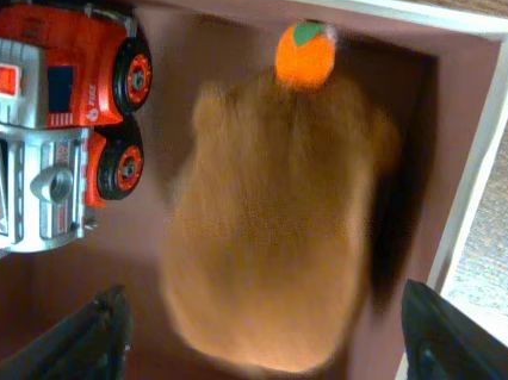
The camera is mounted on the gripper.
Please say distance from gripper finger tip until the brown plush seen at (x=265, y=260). 3.8 cm.
